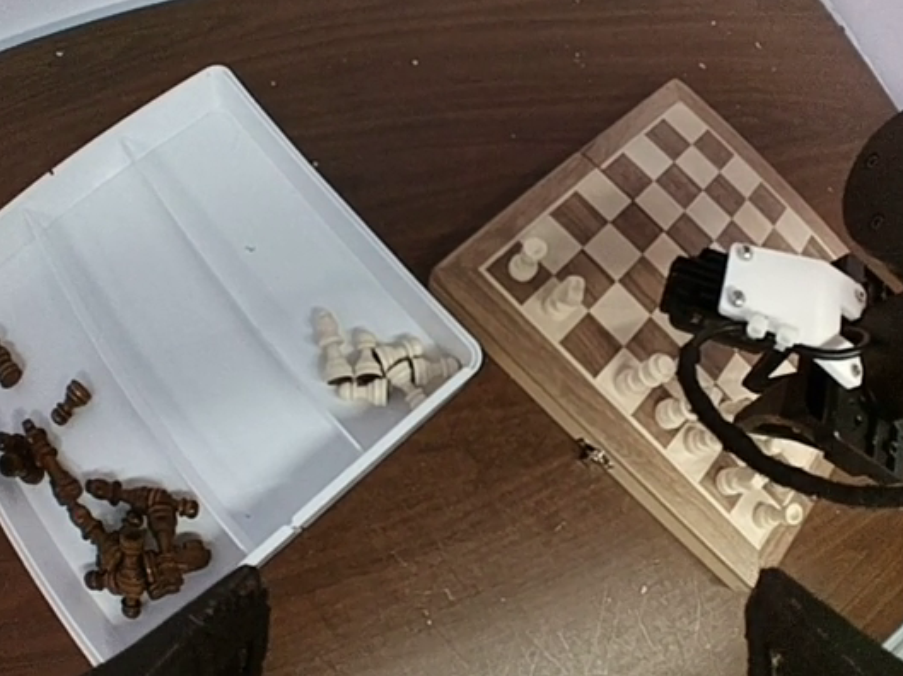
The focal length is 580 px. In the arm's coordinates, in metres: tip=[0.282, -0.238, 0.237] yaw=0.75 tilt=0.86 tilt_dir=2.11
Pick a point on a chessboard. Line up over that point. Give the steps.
Chessboard: pixel (668, 183)
Spot straight below the gripper: (412, 563)
Offset right in the image: about 0.167 m
Offset up in the image: about 0.257 m
Image right, in the arm's axes = (cos(yaw), sin(yaw)) = (cos(0.75), sin(0.75)) = (0.732, 0.682)
Image up, in the arm's axes = (-sin(yaw), cos(yaw)) = (-0.682, 0.732)
Move = offset right * image right + offset up * image up = 0.167 * (0.732, 0.682) + 0.257 * (-0.682, 0.732) = (-0.053, 0.302) m
Goal = tip + move = (0.282, -0.238) + (-0.053, 0.302) = (0.229, 0.064) m
Length of the move = sqrt((-0.053)^2 + 0.302^2) = 0.307 m
Lined up before the move (within 0.02 m)? 0.307 >= 0.02, so no
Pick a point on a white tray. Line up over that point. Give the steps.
White tray: pixel (159, 272)
Spot straight below the gripper: (412, 563)
Offset right in the image: about -0.170 m
Offset up in the image: about 0.156 m
Image right, in the arm's axes = (cos(yaw), sin(yaw)) = (cos(0.75), sin(0.75)) = (0.732, 0.682)
Image up, in the arm's axes = (-sin(yaw), cos(yaw)) = (-0.682, 0.732)
Move = offset right * image right + offset up * image up = -0.170 * (0.732, 0.682) + 0.156 * (-0.682, 0.732) = (-0.231, -0.002) m
Goal = tip + move = (0.282, -0.238) + (-0.231, -0.002) = (0.051, -0.240) m
Length of the move = sqrt((-0.231)^2 + (-0.002)^2) = 0.231 m
Lined up before the move (within 0.02 m)? 0.231 >= 0.02, so no
